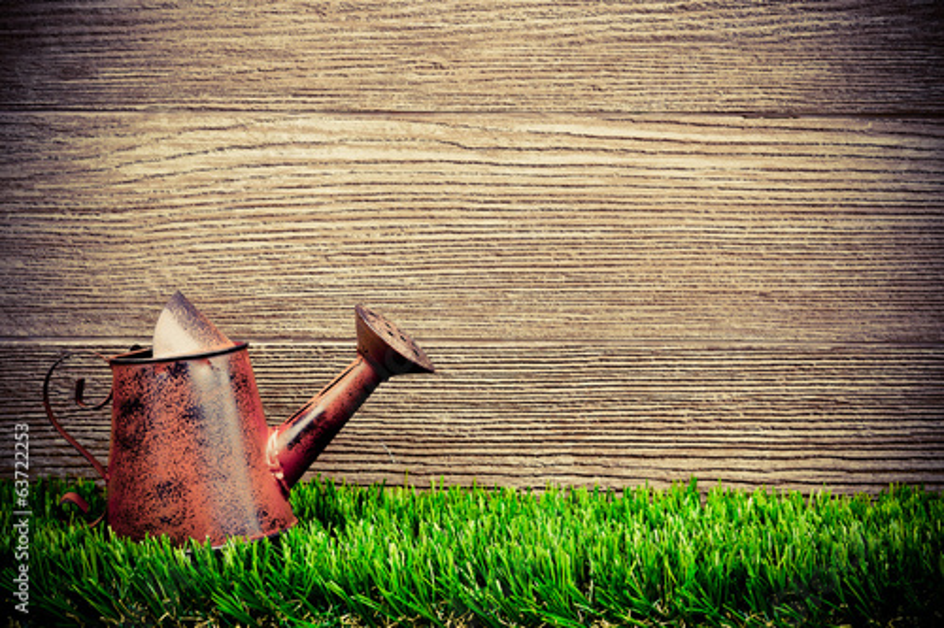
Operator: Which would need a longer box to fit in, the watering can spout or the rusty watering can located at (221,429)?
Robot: Regardless of how they appear in the image, the bigger of the watering can spout and the rusty watering can located at (221,429) is the rusty watering can.
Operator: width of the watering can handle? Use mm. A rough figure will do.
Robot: From the image, the width of the watering can handle is estimated at 30 mm.
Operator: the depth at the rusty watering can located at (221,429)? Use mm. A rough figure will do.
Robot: The camera sees the rusty watering can located at (221,429) at a depth of 287 mm.
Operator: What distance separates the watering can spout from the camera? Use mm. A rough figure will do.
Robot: The distance from the camera to the watering can spout is 303 mm.
